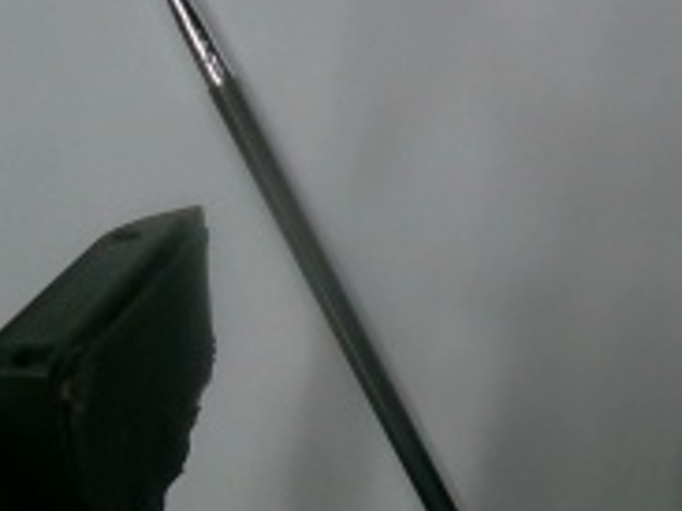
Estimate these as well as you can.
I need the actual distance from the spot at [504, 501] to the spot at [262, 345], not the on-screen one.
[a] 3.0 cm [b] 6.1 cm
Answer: [b] 6.1 cm
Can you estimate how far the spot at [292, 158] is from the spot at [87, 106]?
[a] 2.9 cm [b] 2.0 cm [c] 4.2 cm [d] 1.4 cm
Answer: [c] 4.2 cm
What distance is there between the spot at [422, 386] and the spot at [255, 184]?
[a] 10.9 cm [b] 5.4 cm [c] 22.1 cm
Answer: [b] 5.4 cm
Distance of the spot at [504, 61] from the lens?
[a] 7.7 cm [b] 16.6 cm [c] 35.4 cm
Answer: [b] 16.6 cm
